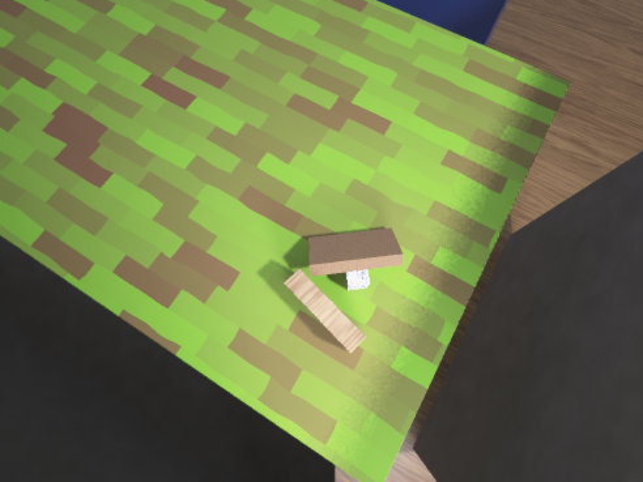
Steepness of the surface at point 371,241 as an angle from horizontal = 41°
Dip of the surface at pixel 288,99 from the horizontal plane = 0°
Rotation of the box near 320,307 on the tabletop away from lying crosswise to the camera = 46°
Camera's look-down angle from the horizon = 73°
